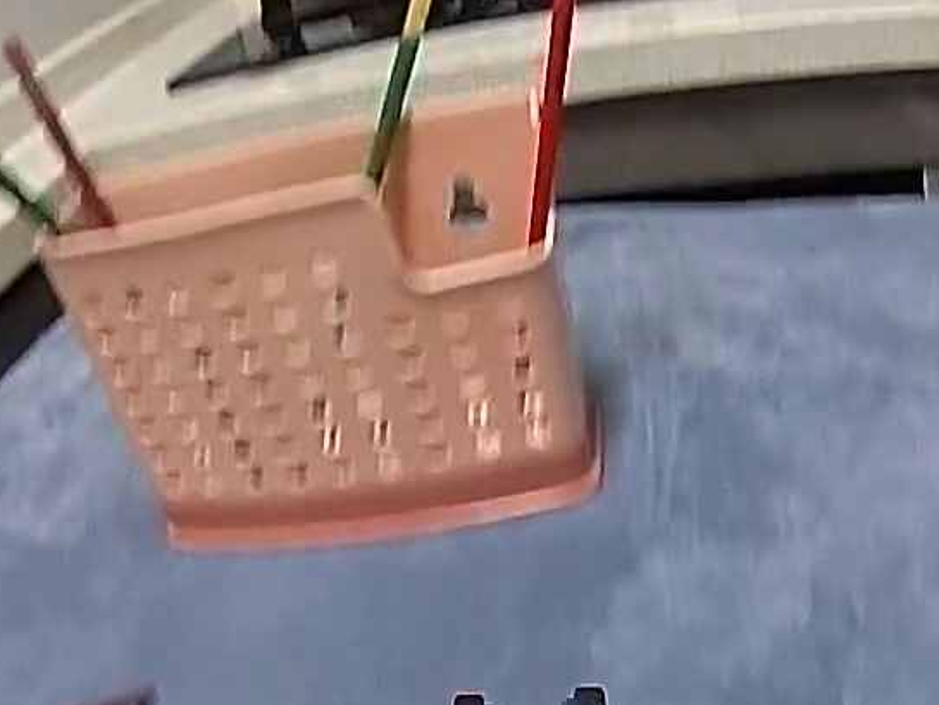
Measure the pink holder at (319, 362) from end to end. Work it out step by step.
Real size ≈ 16.1 cm
Edge pixels: (276, 138), (360, 540)
Apparent size = sqrt((360 - 276)^2 + (540 - 138)^2) = 411 px
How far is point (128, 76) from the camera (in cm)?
99.8
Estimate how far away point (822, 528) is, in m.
0.373
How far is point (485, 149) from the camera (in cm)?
38.3
